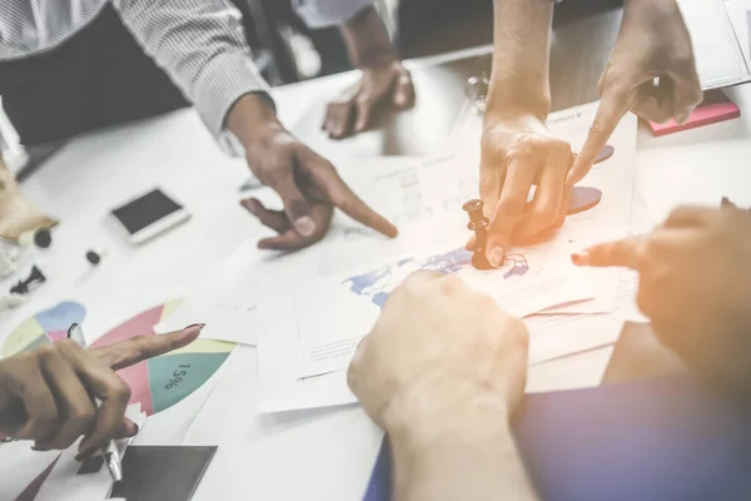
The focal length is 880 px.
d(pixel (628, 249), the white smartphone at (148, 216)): 58.7 centimetres
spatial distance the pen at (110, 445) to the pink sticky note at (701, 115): 62.1 centimetres
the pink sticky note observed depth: 84.0 centimetres
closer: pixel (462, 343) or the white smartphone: pixel (462, 343)
